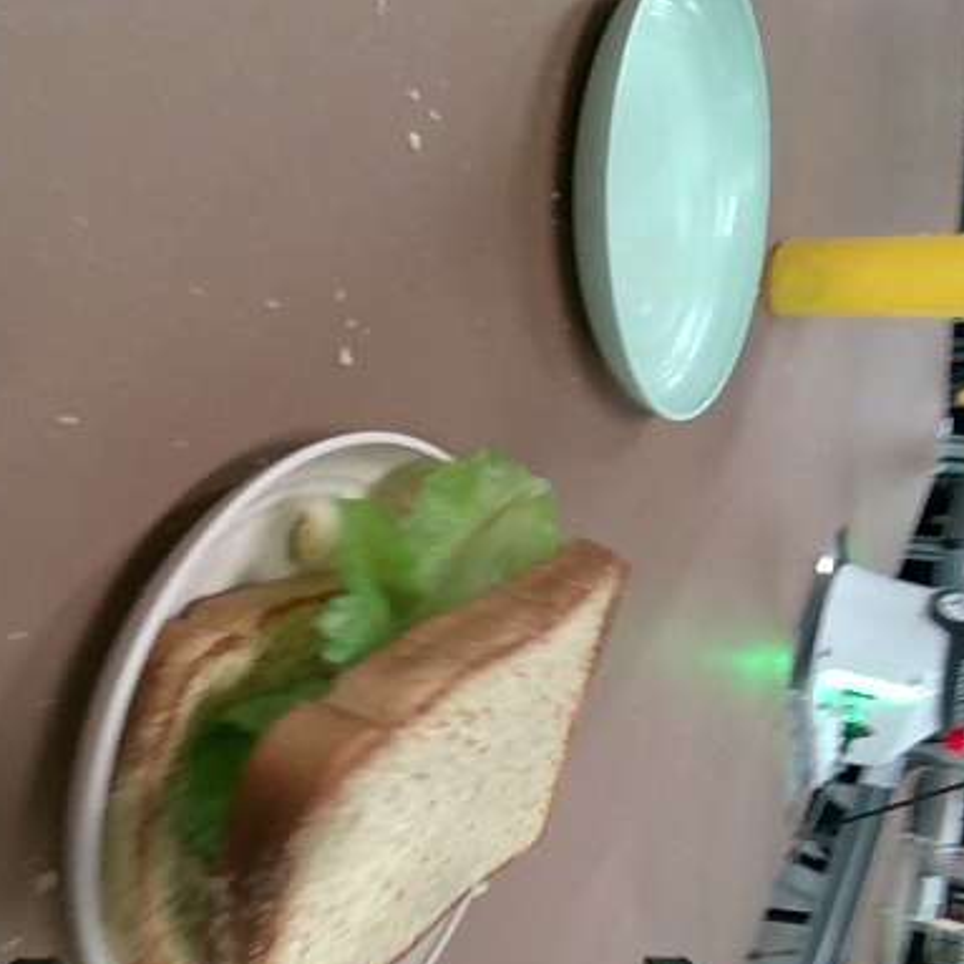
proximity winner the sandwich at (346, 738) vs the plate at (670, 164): sandwich
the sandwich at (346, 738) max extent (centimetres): 17.4
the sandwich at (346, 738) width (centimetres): 11.7
